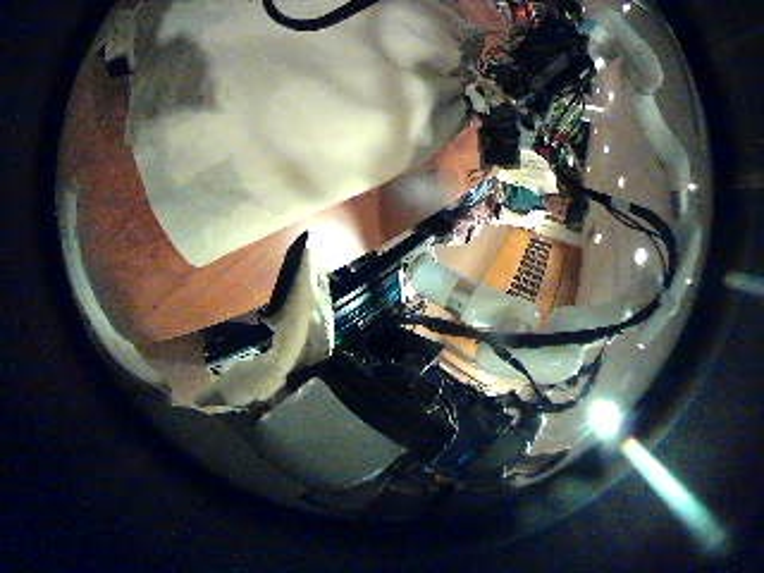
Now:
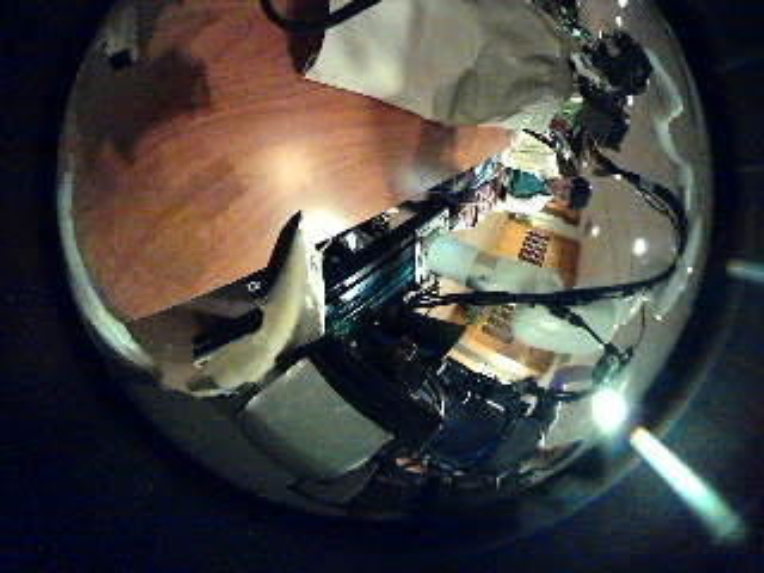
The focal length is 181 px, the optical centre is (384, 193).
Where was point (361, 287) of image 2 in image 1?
[348, 308]
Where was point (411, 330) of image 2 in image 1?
[395, 347]
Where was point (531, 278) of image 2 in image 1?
[506, 307]
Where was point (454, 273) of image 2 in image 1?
[434, 297]
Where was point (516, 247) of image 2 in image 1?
[518, 254]
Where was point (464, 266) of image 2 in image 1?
[444, 291]
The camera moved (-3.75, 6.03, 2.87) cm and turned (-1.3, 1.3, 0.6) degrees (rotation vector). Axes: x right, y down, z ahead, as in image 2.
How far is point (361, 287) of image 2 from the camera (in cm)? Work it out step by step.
In image 1: (348, 308)
Lens distortion: too large to triangulate
Depth ~ 29.8 cm
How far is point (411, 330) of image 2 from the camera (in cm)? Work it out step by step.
In image 1: (395, 347)
Lens distortion: too large to triangulate
Depth ~ 35.4 cm
